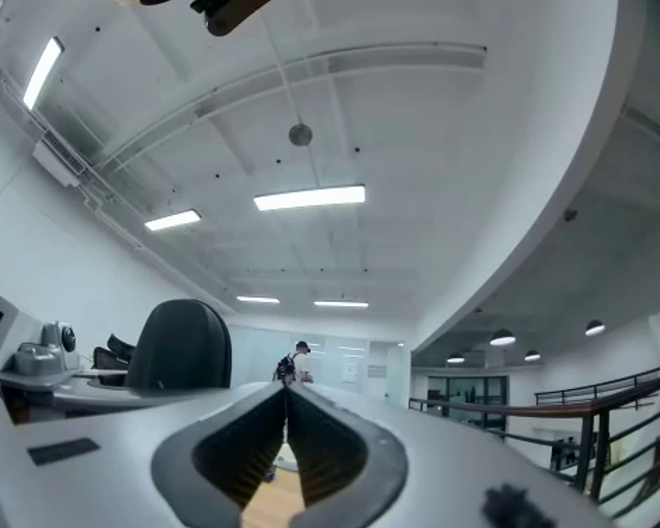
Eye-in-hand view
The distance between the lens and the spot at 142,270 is 360 cm.
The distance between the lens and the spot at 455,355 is 646 cm.
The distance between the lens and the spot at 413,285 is 531 cm.
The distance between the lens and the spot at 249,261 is 521 cm.
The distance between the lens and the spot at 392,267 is 492 cm.
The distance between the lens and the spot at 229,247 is 469 cm.
